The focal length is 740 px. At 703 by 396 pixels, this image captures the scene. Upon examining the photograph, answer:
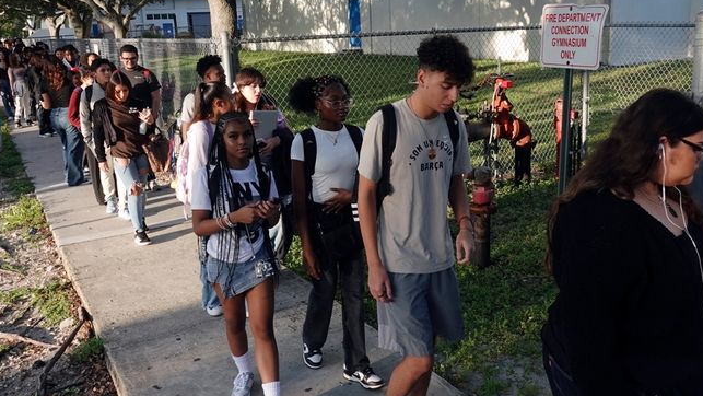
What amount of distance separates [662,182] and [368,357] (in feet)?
8.55

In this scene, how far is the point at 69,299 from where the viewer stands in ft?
19.5

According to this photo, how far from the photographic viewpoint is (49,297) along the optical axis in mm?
6011

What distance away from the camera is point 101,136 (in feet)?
22.7

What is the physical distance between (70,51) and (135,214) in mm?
9011

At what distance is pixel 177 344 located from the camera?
473 centimetres

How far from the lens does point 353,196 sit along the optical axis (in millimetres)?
3761

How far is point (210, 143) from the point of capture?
3.77m

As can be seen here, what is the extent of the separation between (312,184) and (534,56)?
58.5 ft

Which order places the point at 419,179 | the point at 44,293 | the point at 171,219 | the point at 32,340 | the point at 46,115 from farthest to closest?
1. the point at 46,115
2. the point at 171,219
3. the point at 44,293
4. the point at 32,340
5. the point at 419,179

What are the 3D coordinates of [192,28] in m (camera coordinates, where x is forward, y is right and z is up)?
(64.60, -13.74, 14.65)

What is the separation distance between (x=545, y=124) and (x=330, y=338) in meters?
7.78

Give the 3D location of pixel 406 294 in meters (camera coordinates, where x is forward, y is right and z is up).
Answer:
(3.06, 0.23, -0.40)

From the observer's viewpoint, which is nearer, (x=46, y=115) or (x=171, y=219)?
(x=171, y=219)

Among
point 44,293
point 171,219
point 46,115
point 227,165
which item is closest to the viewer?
point 227,165

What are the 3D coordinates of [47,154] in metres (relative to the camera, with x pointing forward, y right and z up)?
(12.20, -4.96, 0.70)

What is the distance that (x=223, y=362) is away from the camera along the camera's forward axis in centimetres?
444

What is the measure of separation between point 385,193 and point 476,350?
1.88 meters

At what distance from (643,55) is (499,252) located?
1374 cm

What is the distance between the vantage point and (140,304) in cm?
546

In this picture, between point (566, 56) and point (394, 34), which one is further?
point (394, 34)

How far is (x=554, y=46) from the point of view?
241 inches

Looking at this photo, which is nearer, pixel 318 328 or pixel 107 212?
pixel 318 328
